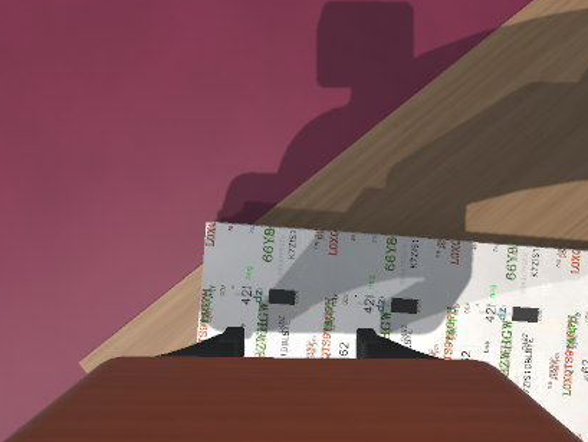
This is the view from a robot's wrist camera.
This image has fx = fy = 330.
Tell me the distance between the camera and the book at (457, 308).
=> about 15.9 centimetres
What is the depth value of pixel (337, 98)?
=> about 17.3 centimetres
Tell me how far into the scene pixel (81, 77) sits, measured from the camera.
=> about 17.7 centimetres
